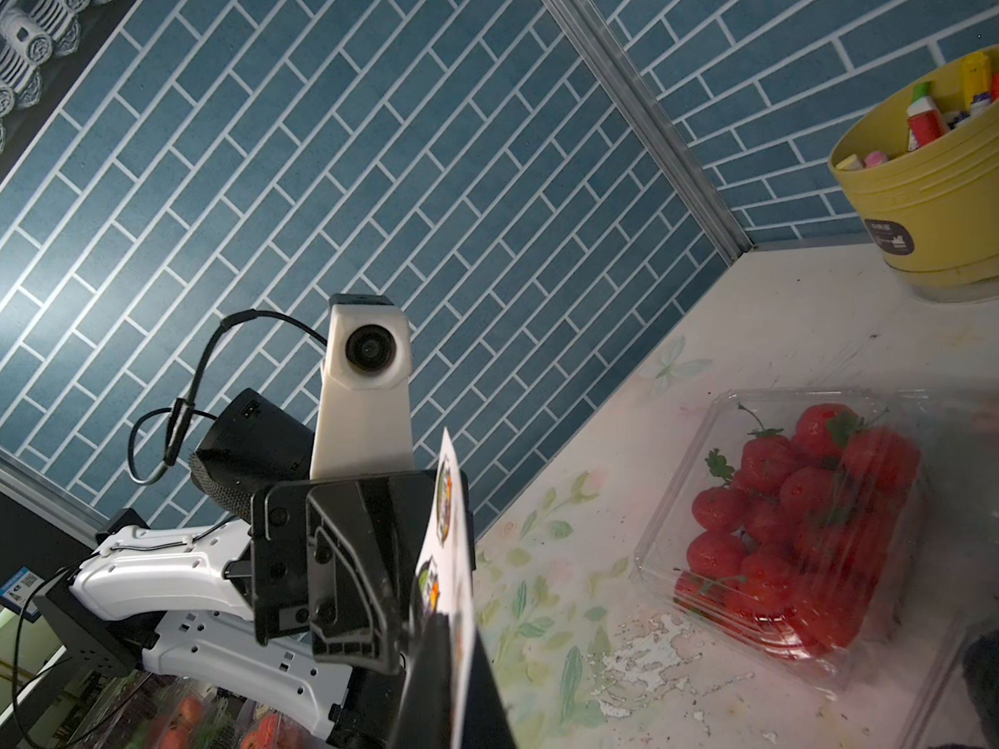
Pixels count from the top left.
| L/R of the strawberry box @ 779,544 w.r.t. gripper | right |
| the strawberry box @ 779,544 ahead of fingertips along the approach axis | 0.163 meters |
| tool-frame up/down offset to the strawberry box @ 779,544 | down: 0.141 meters |
